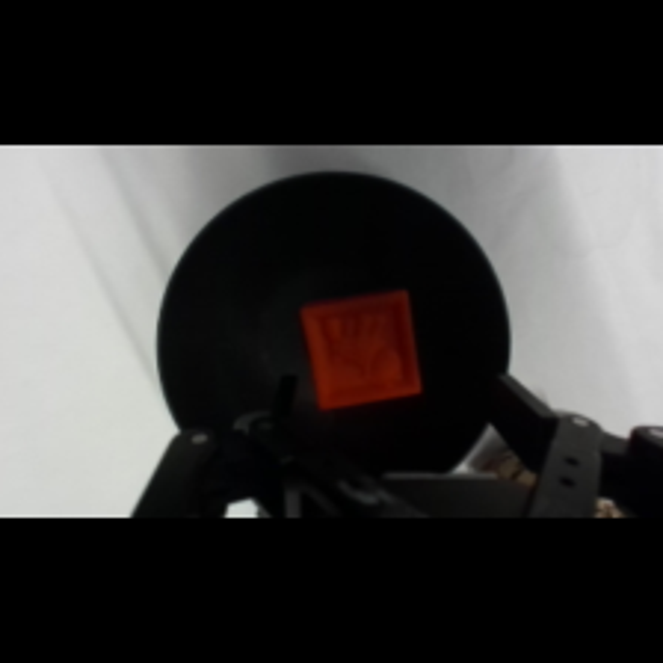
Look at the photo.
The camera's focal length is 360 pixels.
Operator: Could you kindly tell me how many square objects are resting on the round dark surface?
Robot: There is one square object on it.
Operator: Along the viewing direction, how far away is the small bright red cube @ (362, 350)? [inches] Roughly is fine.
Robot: Its depth is about 8 in.
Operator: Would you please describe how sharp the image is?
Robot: Somewhat blurry and soft.
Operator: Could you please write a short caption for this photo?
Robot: A robot gripper hovers over a round black dish on a white cloth, with a square red-orange block in it.
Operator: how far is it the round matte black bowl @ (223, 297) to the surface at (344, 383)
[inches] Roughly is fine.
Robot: approx 3 in
